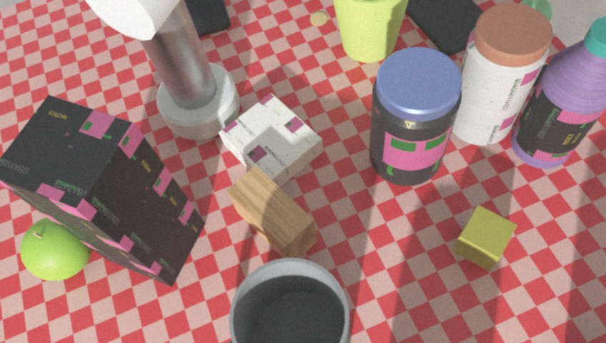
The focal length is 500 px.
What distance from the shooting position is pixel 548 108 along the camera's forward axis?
431 millimetres

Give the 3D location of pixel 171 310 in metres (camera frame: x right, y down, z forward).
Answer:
(-0.124, 0.131, 0.468)

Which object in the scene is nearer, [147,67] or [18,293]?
[18,293]

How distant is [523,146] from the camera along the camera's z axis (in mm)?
492

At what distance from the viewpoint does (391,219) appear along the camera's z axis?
1.607 feet

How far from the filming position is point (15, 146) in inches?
13.42

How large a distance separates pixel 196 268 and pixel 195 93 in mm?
176

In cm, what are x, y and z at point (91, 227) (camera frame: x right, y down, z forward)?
(-14.9, 4.0, 35.1)

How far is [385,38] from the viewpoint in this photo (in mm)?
545

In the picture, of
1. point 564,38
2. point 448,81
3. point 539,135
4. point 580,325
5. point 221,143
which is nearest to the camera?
point 448,81

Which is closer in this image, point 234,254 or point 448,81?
point 448,81

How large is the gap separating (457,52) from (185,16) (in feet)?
1.026

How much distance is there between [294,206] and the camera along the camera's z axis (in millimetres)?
448

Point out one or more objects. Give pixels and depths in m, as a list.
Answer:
- jar (500, 70): 0.414 m
- coin (318, 18): 0.621 m
- box (103, 187): 0.331 m

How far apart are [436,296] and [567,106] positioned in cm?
19.8

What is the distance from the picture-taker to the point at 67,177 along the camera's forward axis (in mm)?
325

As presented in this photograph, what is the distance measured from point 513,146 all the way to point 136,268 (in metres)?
0.391

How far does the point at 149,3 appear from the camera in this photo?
1.251 ft
